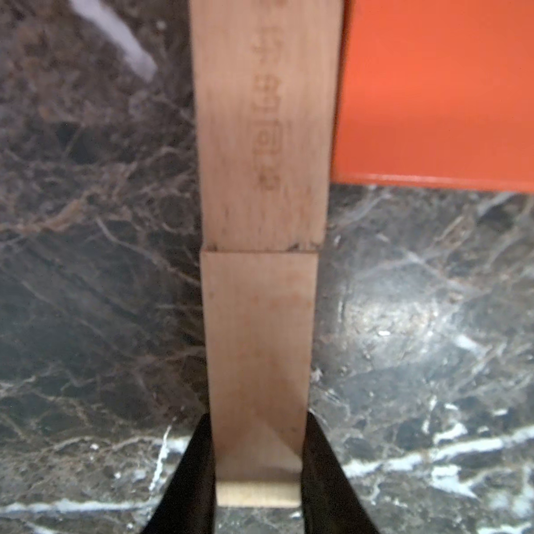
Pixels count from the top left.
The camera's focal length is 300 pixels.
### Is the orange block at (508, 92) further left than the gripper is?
no

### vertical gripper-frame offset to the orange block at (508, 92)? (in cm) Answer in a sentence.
Go 8.9 cm up.

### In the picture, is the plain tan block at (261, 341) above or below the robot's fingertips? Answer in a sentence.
In the picture, the plain tan block at (261, 341) is above the robot's fingertips.

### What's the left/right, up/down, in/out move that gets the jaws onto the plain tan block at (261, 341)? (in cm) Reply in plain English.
0.1 cm to the right, 4.1 cm up and 0.9 cm back to reach the plain tan block at (261, 341).

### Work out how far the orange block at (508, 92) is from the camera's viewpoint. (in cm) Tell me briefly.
Roughly 5.1 cm from the viewpoint.

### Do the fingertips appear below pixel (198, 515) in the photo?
No.

